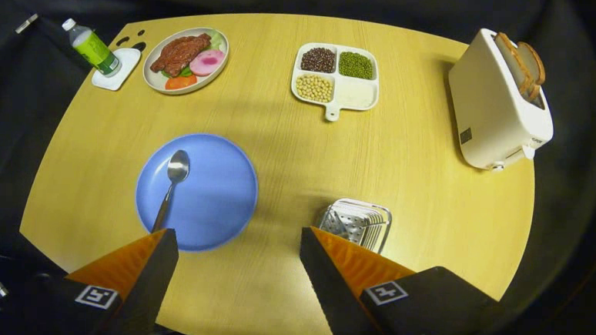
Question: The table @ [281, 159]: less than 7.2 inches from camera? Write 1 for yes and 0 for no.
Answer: 0

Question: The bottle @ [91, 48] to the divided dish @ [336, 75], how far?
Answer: ~21.5 inches

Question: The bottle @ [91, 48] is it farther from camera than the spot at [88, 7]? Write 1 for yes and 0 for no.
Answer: 0

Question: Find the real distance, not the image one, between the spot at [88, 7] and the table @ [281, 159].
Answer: ~35.4 inches

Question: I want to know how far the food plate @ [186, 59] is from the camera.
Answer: ~17.6 inches

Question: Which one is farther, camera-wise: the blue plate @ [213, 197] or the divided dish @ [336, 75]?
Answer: the divided dish

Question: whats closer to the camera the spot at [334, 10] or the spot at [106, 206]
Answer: the spot at [106, 206]

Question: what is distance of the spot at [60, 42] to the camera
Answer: ~20.6 inches

